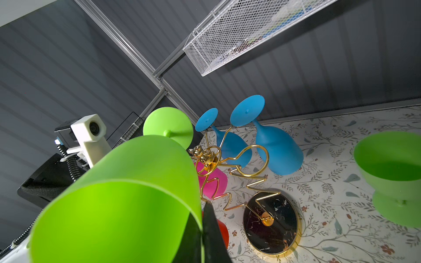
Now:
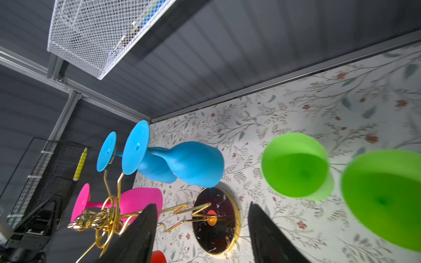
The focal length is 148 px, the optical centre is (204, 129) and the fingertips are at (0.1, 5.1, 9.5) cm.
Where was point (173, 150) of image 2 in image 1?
[267, 128]
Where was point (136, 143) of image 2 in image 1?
[245, 109]
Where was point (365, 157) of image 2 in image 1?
out of view
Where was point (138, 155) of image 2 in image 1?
[249, 115]
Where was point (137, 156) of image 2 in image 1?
[246, 117]
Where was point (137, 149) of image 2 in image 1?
[245, 113]
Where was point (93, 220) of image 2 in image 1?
[203, 154]
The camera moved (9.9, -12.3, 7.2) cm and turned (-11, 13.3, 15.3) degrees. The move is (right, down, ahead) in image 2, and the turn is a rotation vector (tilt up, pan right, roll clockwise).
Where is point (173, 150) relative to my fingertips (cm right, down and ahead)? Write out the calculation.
Match in image 1: (267, 128)
Lens distortion: small
With the camera's turn undone = (267, 128) rotated by (11, -13.3, -15.3) degrees = (225, 89)
Disparity in y = 89 − 150 = -61 px
Pixels from centre = 89 − 129 = -40 px
Depth = (focal length × move down − pixels from centre × move ahead) / disparity = (148 × (-12.3) − (-40) × 7.2) / (-61) = (-1820.4 − (-288)) / (-61) = -1532.4 / (-61) = 25.1 cm
Right of the camera ≈ -5.1 cm
Down from the camera ≈ 3.3 cm
Offset = (right, down, depth) − fingertips = (-5.1, 3.3, 25.1) − (0.1, 5.1, 9.5) = (-5.2, -1.8, 15.6) cm
Would the fingertips close on that exact spot? no
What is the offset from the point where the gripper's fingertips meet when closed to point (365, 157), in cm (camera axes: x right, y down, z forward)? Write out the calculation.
Match in image 1: out of view, so can't triangulate
Depth by eye ≈ 16.1 cm
Right of the camera ≈ 17.7 cm
Down from the camera ≈ 2.9 cm
Offset = (right, down, depth) − fingertips = (17.7, 2.9, 16.1) − (0.1, 5.1, 9.5) = (17.6, -2.2, 6.6) cm
Would the fingertips close on that exact spot? no
